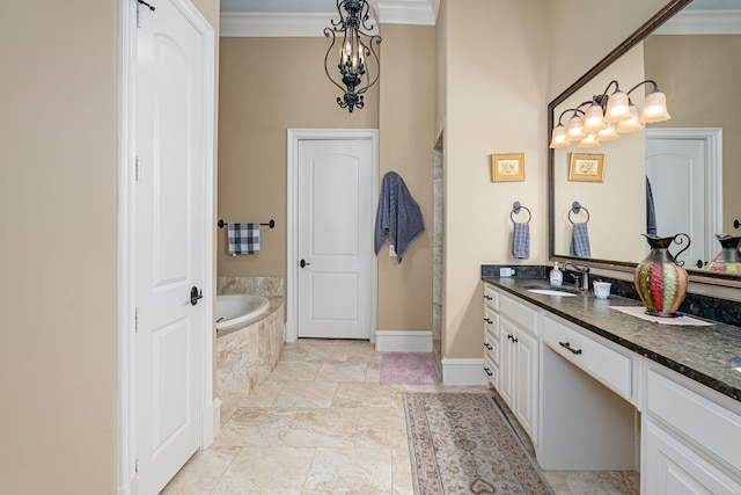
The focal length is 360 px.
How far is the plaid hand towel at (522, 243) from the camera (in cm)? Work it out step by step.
Edge pixels: (521, 222), (520, 259)
Actual size ~ 28.0 cm
Size in pixels = sqrt((521 - 520)**2 + (259 - 222)**2) = 37 px
Depth = focal length * actual size / size in pixels = 360 * 28.0 / 37 = 272.4 cm
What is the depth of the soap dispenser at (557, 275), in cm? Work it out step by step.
Edge pixels: (556, 261), (556, 286)
Actual size ~ 16.8 cm
Size in pixels = 286 - 261 = 25 px
Depth = focal length * actual size / size in pixels = 360 * 16.8 / 25 = 241.9 cm
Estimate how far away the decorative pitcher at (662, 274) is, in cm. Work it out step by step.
Edge pixels: (664, 236), (658, 316)
Actual size ~ 31.4 cm
Size in pixels = sqrt((664 - 658)**2 + (316 - 236)**2) = 80 px
Depth = focal length * actual size / size in pixels = 360 * 31.4 / 80 = 141.3 cm
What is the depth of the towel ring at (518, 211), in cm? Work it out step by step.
Edge pixels: (515, 201), (515, 222)
Actual size ~ 16.6 cm
Size in pixels = 222 - 201 = 21 px
Depth = focal length * actual size / size in pixels = 360 * 16.6 / 21 = 284.6 cm
